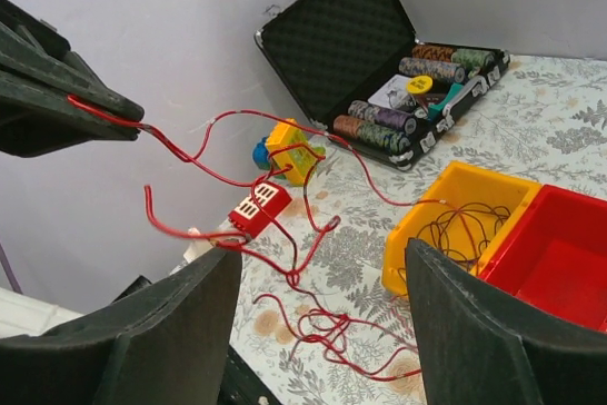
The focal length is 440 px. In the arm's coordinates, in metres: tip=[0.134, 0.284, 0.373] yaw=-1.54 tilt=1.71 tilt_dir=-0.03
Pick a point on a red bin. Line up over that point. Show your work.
Red bin: at (570, 268)
Spot straight below the gripper: below the image
Offset right in the image: about 0.138 m
Offset up in the image: about 0.209 m
Image right, in the arm's axes = (cos(yaw), sin(yaw)) = (cos(-1.54), sin(-1.54)) = (0.031, -1.000)
Image up, in the arm's axes = (-sin(yaw), cos(yaw)) = (1.000, 0.031)
Move = offset right * image right + offset up * image up = 0.138 * (0.031, -1.000) + 0.209 * (1.000, 0.031) = (0.213, -0.132) m
Target = tip + move = (0.134, 0.284) + (0.213, -0.132) = (0.347, 0.152) m
Length of the move = sqrt(0.213^2 + (-0.132)^2) = 0.251 m
Lined up before moving (within 0.02 m)? 0.251 >= 0.02, so no
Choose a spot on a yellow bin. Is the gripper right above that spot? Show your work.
Yellow bin: at (493, 181)
Spot straight below the gripper: below the image
Offset right in the image: about 0.091 m
Offset up in the image: about 0.303 m
Image right, in the arm's axes = (cos(yaw), sin(yaw)) = (cos(-1.54), sin(-1.54)) = (0.031, -1.000)
Image up, in the arm's axes = (-sin(yaw), cos(yaw)) = (1.000, 0.031)
Move = offset right * image right + offset up * image up = 0.091 * (0.031, -1.000) + 0.303 * (1.000, 0.031) = (0.306, -0.082) m
Target = tip + move = (0.134, 0.284) + (0.306, -0.082) = (0.440, 0.202) m
Length of the move = sqrt(0.306^2 + (-0.082)^2) = 0.317 m
Lined up (within 0.02 m)? 0.317 >= 0.02, so no
